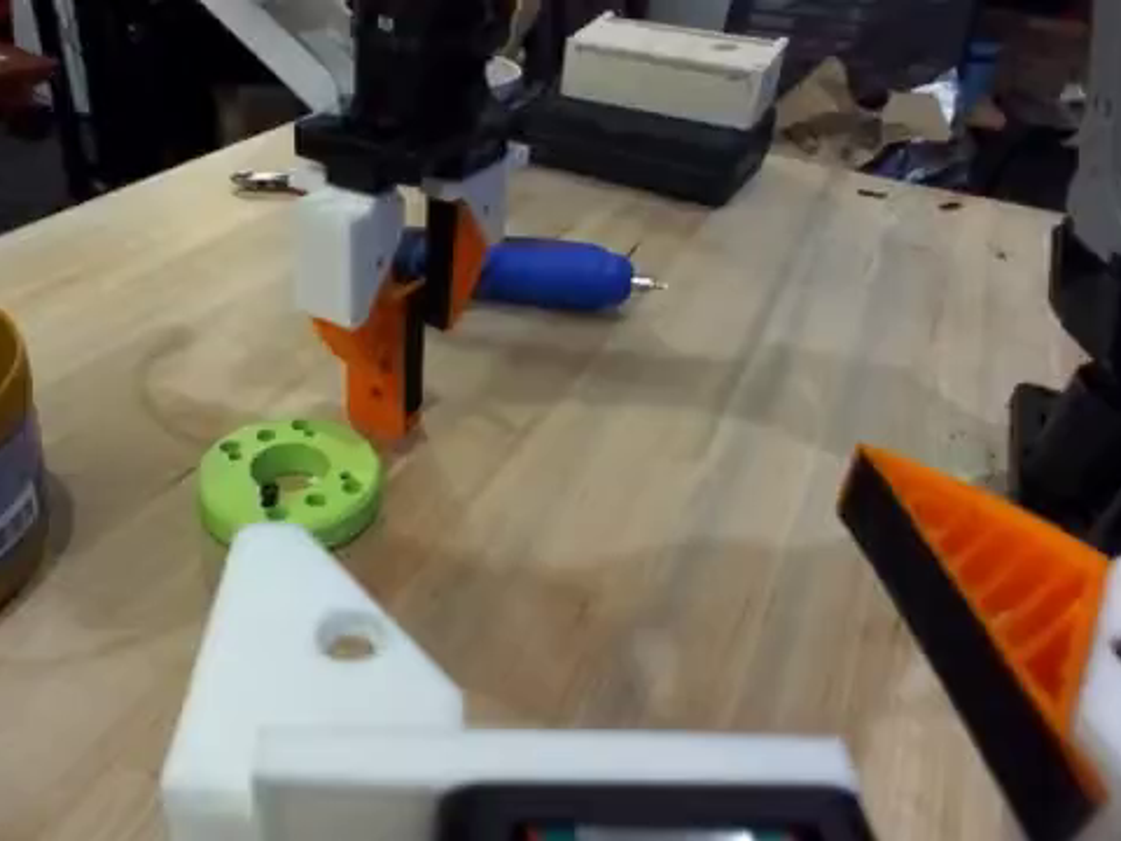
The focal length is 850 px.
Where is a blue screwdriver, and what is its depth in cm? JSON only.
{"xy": [564, 276], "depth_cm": 57.5}
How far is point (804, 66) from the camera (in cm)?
164.0
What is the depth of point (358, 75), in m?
0.349
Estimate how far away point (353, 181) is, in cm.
35.6
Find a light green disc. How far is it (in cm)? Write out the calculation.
Position in the image: (293, 470)
Endpoints: (199, 483), (381, 483)
Apparent size = 381 - 199 = 182 px
Real size ≈ 8.5 cm
Distance from the camera = focal length × real size / apparent size = 850 × 8.5 / 182 = 39.7 cm
